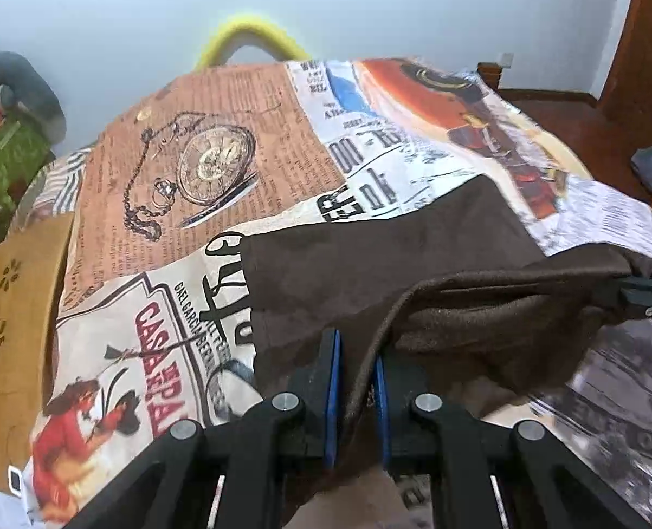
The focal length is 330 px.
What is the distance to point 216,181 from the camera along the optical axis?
42.1cm

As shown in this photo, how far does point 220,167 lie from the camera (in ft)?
1.406

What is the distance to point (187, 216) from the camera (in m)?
0.412

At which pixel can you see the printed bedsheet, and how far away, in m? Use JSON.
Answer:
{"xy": [193, 176], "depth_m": 0.432}

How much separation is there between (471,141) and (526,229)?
0.787ft

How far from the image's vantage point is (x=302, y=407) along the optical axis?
3.12 inches

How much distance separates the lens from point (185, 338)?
306 mm

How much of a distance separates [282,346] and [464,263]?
0.152 meters

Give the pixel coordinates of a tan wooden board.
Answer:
(5, 333)

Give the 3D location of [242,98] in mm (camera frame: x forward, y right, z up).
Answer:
(498, -145, 276)

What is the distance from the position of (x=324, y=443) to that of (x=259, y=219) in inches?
12.81

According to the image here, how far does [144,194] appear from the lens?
16.78 inches

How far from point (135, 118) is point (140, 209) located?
7.97 inches

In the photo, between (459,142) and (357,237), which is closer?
(357,237)

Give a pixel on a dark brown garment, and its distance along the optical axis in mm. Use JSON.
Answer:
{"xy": [383, 262], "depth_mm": 263}

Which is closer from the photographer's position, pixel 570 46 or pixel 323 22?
pixel 323 22

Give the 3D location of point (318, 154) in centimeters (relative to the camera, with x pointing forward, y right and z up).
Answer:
(40.7, -1.1, 13.9)

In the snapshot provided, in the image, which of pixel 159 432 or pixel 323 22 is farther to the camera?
pixel 323 22

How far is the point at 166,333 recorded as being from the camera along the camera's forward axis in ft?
1.044

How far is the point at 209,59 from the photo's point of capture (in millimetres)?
1064
